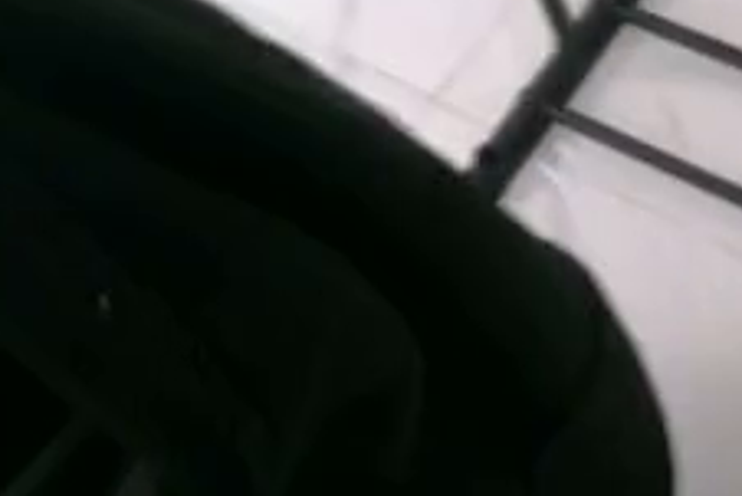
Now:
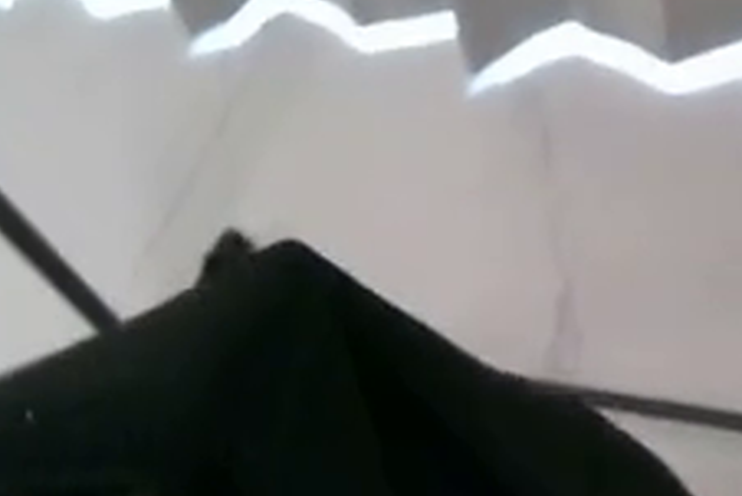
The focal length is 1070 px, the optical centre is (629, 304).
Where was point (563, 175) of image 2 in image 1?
out of view
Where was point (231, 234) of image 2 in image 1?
out of view
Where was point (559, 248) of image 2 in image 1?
out of view
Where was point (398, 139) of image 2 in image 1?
out of view
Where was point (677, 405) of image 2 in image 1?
out of view
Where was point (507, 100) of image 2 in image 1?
out of view
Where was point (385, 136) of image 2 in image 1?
out of view
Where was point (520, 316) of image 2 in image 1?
out of view
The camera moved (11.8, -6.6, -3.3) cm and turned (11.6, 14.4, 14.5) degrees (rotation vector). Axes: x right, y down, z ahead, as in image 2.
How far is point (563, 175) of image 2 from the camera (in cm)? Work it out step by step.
Same point in image 1: out of view, so can't triangulate
Depth: about 126.4 cm
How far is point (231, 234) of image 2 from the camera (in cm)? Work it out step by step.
Same point in image 1: out of view, so can't triangulate
Depth: about 122.3 cm
